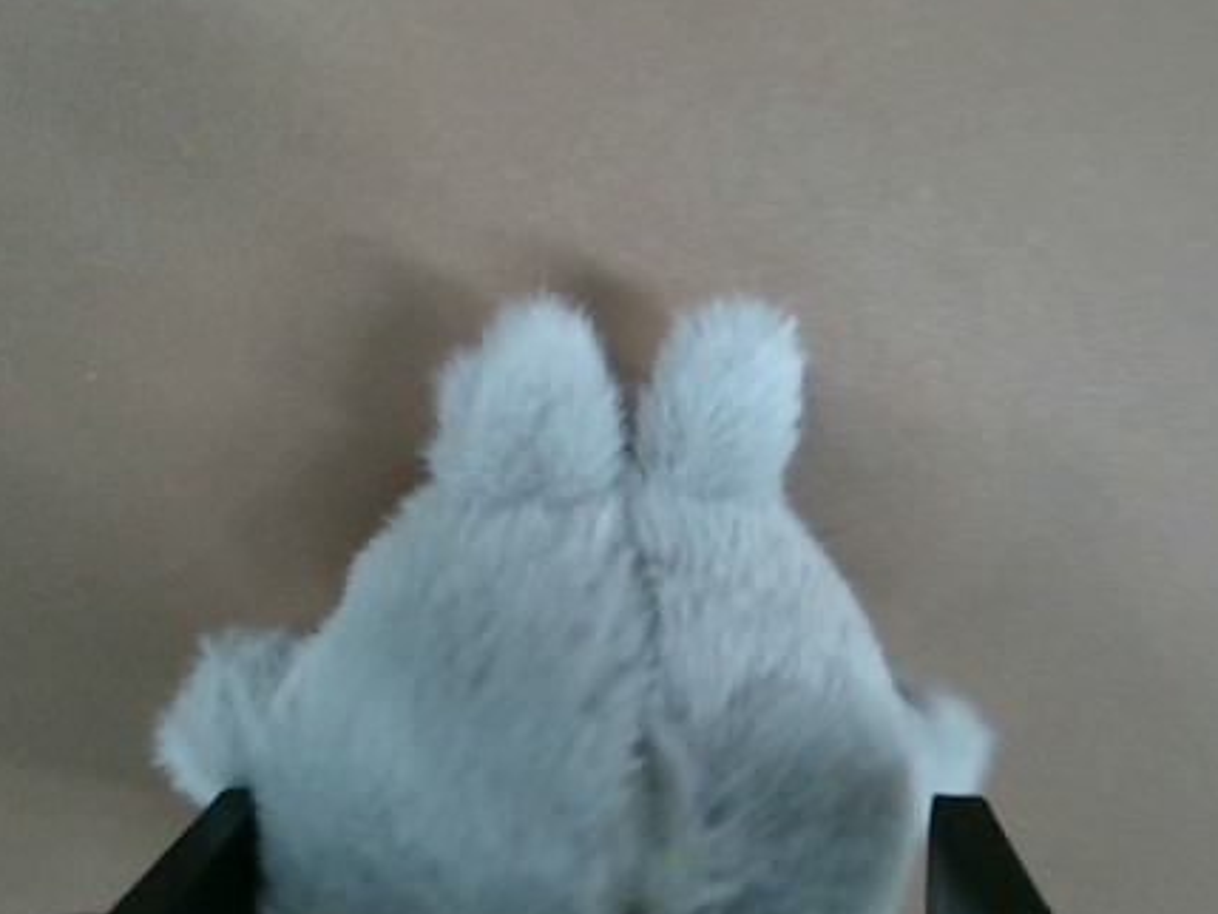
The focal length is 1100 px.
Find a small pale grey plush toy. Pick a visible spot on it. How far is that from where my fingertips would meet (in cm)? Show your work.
Where the fingertips would meet: at (604, 856), depth ≈ 16.4 cm
Small pale grey plush toy: at (591, 770), depth ≈ 13.0 cm
Forward = object depth − fingertip depth = 13.0 − 16.4 = -3.4 cm
Right of the fingertips ≈ 0.1 cm
Down from the fingertips ≈ -2.3 cm
Distance = √(forward² + right² + down²) = √((-3.4)² + 0.1² + (-2.3)²) = 4.1 cm
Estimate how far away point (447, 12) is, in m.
0.15
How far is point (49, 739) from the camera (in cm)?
16.5
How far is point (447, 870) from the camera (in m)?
0.13
